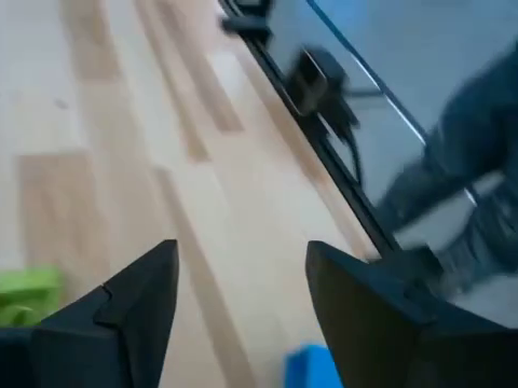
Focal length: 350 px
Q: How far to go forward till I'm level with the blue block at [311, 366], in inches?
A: Still 1.3 inches.
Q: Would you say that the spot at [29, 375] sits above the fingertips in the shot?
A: No.
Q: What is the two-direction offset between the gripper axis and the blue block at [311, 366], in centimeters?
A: Go 3.5 centimeters to the right and 7.8 centimeters down.
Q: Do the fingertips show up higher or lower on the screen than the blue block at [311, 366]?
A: In the image, the fingertips appear higher than the blue block at [311, 366].
